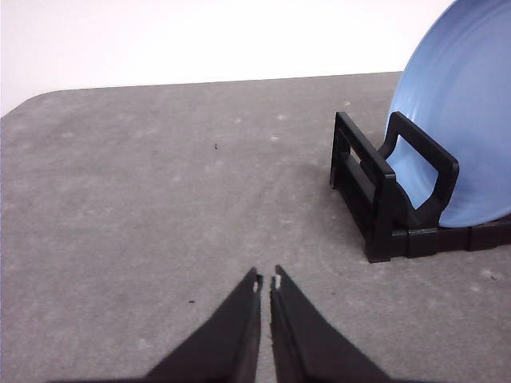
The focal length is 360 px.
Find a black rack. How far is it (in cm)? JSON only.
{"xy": [396, 229], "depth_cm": 28.5}
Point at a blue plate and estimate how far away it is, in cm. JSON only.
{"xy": [453, 91], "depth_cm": 33.2}
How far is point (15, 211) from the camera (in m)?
0.36
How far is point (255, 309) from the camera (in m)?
0.10
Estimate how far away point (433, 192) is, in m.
0.28
